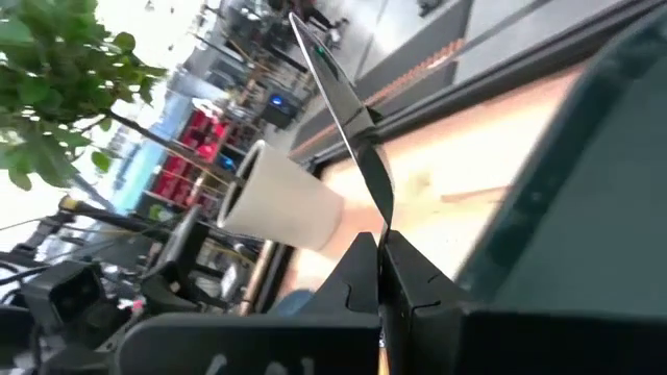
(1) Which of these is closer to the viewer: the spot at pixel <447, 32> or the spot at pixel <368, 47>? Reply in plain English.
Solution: Looking at the spot at pixel <447, 32> and the spot at pixel <368, 47>, the camera sits closer to the spot at pixel <447, 32>.
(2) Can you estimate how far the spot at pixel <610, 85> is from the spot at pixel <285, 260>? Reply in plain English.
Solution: The spot at pixel <610, 85> lies at a distance from the spot at pixel <285, 260> of about 479 millimetres.
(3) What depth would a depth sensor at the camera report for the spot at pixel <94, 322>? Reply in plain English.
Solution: Seen from the camera, the spot at pixel <94, 322> lies at a depth of 323 millimetres.
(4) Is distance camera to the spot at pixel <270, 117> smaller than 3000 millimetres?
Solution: No
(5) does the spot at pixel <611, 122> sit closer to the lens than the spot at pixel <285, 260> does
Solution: Yes
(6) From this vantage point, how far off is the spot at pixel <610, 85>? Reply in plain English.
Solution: The spot at pixel <610, 85> has a depth from the camera of 218 millimetres.
